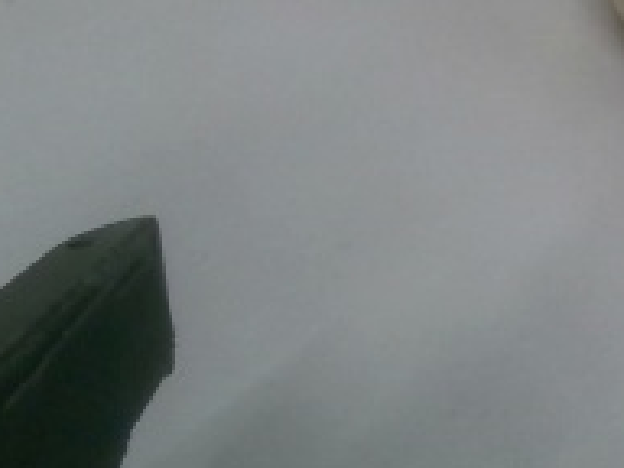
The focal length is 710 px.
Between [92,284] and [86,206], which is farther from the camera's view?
[86,206]

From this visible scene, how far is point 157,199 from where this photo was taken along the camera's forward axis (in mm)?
154

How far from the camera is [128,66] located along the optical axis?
6.93 inches

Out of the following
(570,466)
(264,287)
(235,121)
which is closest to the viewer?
(570,466)

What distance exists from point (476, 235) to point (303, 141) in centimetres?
4.5

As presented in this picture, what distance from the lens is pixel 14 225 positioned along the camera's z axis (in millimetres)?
152

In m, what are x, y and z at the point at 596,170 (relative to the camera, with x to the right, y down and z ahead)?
(0.066, -0.015, 0.155)

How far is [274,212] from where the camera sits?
152 millimetres

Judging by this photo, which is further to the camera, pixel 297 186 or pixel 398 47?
pixel 398 47

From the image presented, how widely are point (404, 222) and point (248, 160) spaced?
0.038m

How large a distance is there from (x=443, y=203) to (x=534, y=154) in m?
0.027

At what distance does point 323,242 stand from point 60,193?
56 mm

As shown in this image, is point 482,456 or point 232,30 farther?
point 232,30

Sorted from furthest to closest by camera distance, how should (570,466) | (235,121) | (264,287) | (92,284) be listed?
(235,121) > (264,287) > (570,466) > (92,284)

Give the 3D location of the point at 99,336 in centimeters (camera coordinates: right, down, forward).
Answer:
(-2.3, 1.1, 8.1)

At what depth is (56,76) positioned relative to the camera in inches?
6.87

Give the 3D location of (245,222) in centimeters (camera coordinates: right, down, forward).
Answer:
(-1.3, -0.3, 15.0)

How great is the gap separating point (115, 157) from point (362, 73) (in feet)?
0.200

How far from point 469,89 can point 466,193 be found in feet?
0.105

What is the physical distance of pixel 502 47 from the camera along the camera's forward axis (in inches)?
7.00

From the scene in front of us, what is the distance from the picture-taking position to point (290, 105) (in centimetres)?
16.8

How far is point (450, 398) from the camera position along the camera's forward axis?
128 millimetres

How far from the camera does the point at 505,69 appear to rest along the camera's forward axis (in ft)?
0.569
